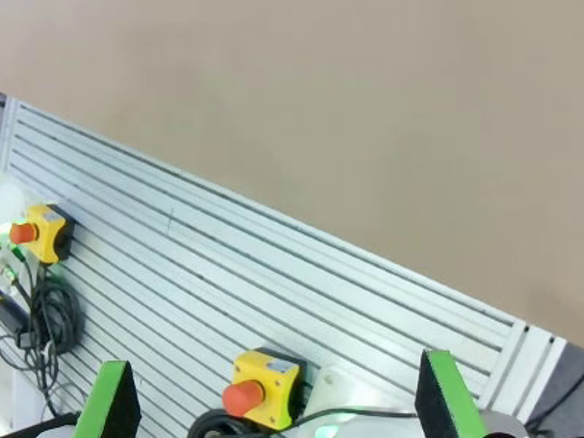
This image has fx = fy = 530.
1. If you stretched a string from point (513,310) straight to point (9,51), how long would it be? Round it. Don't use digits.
seventy-seven centimetres
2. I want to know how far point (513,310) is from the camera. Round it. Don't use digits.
thirty-nine centimetres
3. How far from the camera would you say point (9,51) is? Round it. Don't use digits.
seventy-two centimetres
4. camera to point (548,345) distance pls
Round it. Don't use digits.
forty-nine centimetres
